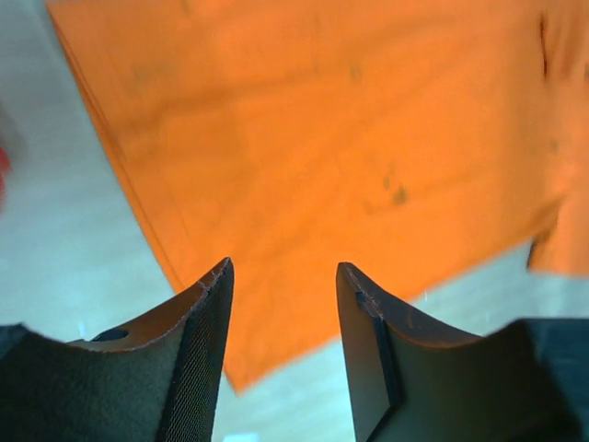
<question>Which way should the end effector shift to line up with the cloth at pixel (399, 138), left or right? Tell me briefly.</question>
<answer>Relative to my fingers, the cloth at pixel (399, 138) is on my right.</answer>
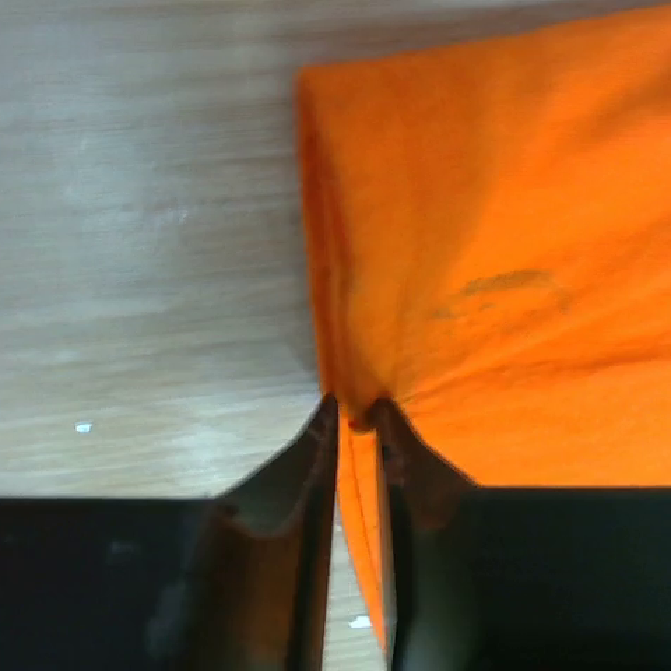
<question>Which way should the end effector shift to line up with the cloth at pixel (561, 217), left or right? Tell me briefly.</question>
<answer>Relative to my fingers, the cloth at pixel (561, 217) is on my right.</answer>
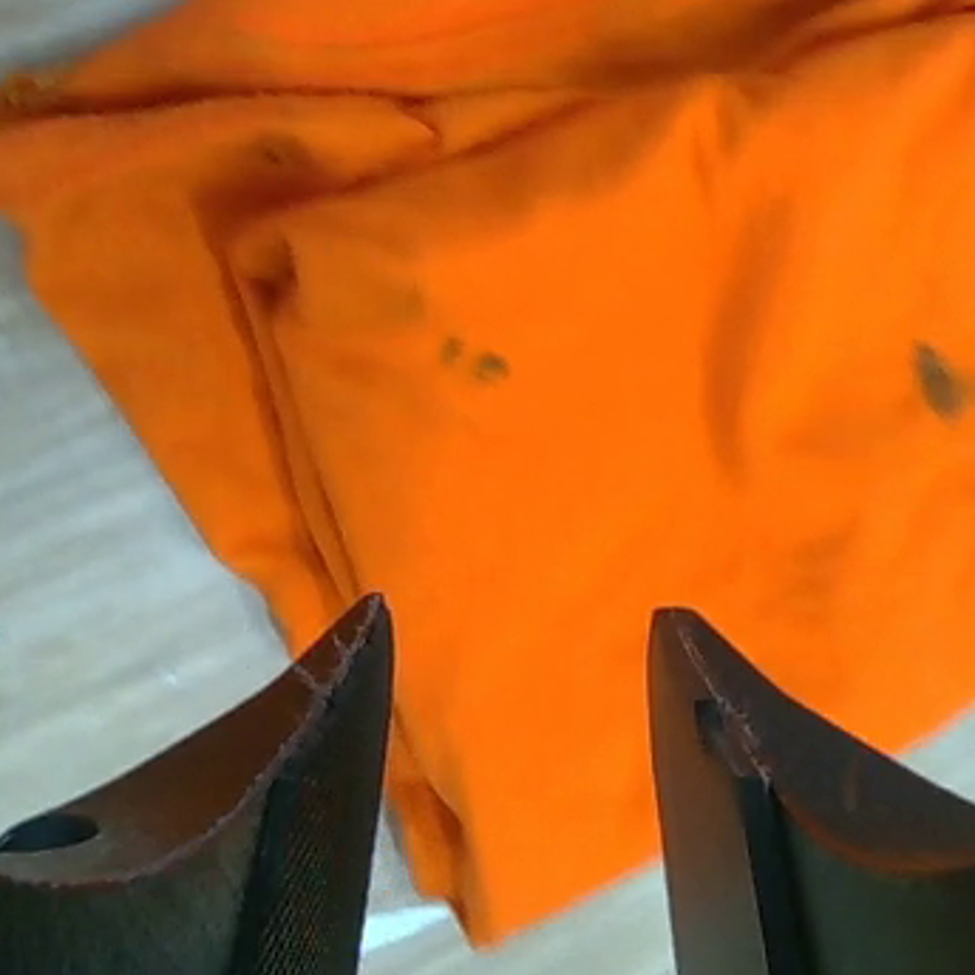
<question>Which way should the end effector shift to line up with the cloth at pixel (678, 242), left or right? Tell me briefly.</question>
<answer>Relative to my fingers, the cloth at pixel (678, 242) is on my right.</answer>
